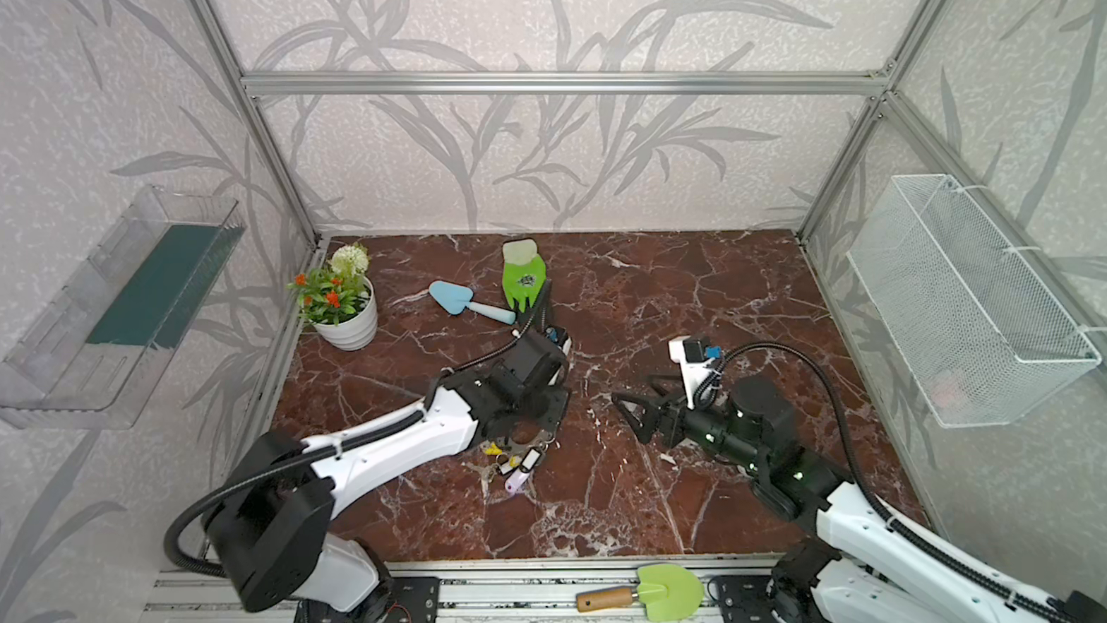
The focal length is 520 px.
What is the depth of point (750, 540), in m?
0.815
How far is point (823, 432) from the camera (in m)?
0.927
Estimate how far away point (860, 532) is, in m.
0.522
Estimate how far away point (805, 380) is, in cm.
99.3
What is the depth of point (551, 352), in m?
0.649
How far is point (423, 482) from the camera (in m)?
0.865
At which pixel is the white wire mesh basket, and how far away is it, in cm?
(976, 351), 77.8 cm
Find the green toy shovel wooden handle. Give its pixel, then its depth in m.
(673, 585), 0.762 m
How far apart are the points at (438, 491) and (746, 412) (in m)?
0.523
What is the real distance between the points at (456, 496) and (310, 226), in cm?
73.5
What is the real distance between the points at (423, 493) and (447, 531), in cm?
7.3
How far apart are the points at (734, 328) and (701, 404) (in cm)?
44.7
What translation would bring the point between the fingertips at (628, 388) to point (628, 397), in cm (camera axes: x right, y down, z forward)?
-1.0, 0.0, -6.0
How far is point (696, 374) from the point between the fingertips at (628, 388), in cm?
11.4
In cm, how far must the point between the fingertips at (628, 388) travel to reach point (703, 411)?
11.9
